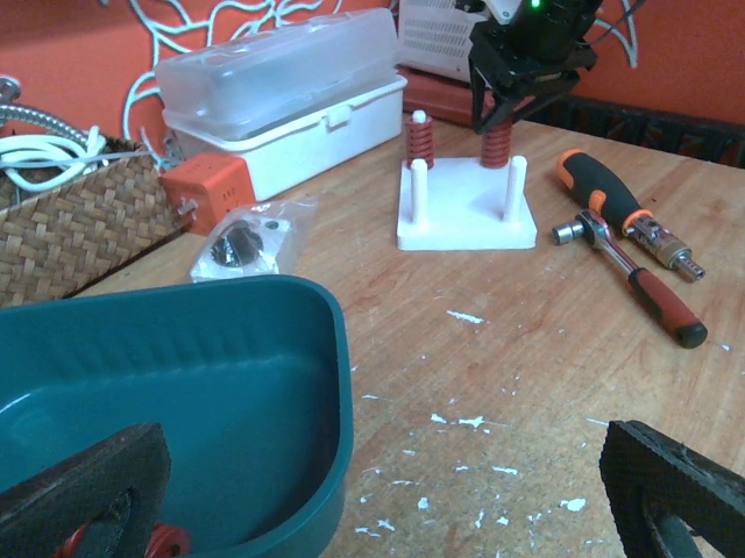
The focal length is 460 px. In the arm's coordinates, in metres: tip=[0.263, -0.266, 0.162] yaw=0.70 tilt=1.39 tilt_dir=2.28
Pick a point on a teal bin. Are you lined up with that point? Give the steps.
Teal bin: at (236, 363)
Where the gripper would land if lowered straight down: below the image
Offset right in the image ≈ -0.107 m
Offset up in the image ≈ 0.157 m
Image right, in the arm's axes = (cos(yaw), sin(yaw)) = (cos(0.70), sin(0.70)) = (0.765, 0.644)
Image up, in the arm's axes = (-sin(yaw), cos(yaw)) = (-0.644, 0.765)
Move = offset right · image right + offset up · image up = -0.107 · (0.765, 0.644) + 0.157 · (-0.644, 0.765) = (-0.183, 0.051) m
New position = tip + move = (0.263, -0.266) + (-0.183, 0.051) = (0.080, -0.215) m
Distance to move = √((-0.183)² + 0.051²) = 0.190 m
Lined up (within 0.02 m)? 0.190 ≥ 0.02, so no
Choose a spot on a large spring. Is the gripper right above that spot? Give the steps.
Large spring: at (420, 142)
Where the gripper would land if lowered straight down: below the image
Offset right in the image ≈ 0.034 m
Offset up in the image ≈ 0.412 m
Image right, in the arm's axes = (cos(yaw), sin(yaw)) = (cos(0.70), sin(0.70)) = (0.765, 0.644)
Image up, in the arm's axes = (-sin(yaw), cos(yaw)) = (-0.644, 0.765)
Move = offset right · image right + offset up · image up = 0.034 · (0.765, 0.644) + 0.412 · (-0.644, 0.765) = (-0.239, 0.337) m
New position = tip + move = (0.263, -0.266) + (-0.239, 0.337) = (0.024, 0.071) m
Distance to move = √((-0.239)² + 0.337²) = 0.413 m
Lined up (within 0.02 m)? 0.413 ≥ 0.02, so no
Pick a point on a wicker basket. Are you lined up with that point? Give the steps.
Wicker basket: at (76, 231)
Where the gripper would land if lowered straight down: below the image
Offset right in the image ≈ -0.250 m
Offset up in the image ≈ 0.256 m
Image right, in the arm's axes = (cos(yaw), sin(yaw)) = (cos(0.70), sin(0.70)) = (0.765, 0.644)
Image up, in the arm's axes = (-sin(yaw), cos(yaw)) = (-0.644, 0.765)
Move = offset right · image right + offset up · image up = -0.250 · (0.765, 0.644) + 0.256 · (-0.644, 0.765) = (-0.356, 0.035) m
New position = tip + move = (0.263, -0.266) + (-0.356, 0.035) = (-0.093, -0.231) m
Distance to move = √((-0.356)² + 0.035²) = 0.358 m
Lined up (within 0.02 m)? 0.358 ≥ 0.02, so no
